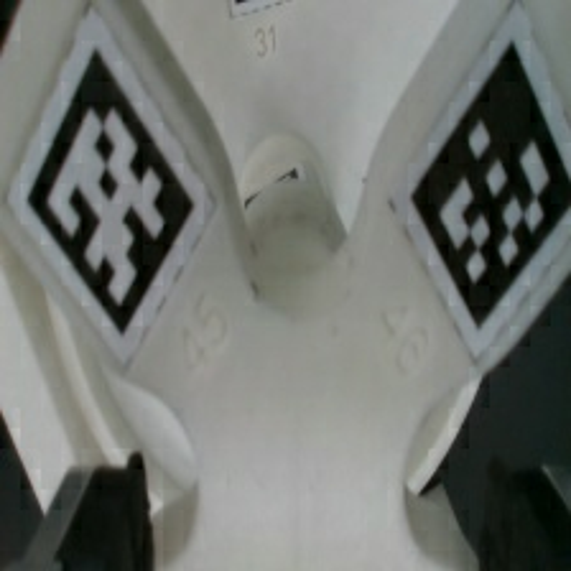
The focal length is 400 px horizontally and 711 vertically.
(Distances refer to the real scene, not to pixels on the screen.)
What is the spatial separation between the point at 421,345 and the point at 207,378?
0.040 meters

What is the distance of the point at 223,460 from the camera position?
78 millimetres

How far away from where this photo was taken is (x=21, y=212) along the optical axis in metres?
0.068

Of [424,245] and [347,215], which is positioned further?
[347,215]

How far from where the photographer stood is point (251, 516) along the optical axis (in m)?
0.081

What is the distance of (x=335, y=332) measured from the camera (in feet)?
0.244

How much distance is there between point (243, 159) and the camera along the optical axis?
17.2cm

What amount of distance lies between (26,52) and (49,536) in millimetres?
44

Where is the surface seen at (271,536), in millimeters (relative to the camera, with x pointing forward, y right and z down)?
(82, -4, 29)

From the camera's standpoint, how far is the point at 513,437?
217 millimetres

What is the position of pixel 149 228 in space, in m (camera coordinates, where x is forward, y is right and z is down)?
(0.069, -0.024, -0.005)

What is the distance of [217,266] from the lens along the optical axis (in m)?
0.071

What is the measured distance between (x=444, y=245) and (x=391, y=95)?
0.360ft

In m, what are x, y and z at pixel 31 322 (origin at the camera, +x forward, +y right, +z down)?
(0.165, -0.105, 0.010)

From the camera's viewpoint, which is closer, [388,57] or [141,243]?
[141,243]

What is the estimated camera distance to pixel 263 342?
0.074m

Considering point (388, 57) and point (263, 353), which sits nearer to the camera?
point (263, 353)

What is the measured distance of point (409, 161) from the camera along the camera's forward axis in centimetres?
6.8

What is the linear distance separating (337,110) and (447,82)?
108 mm
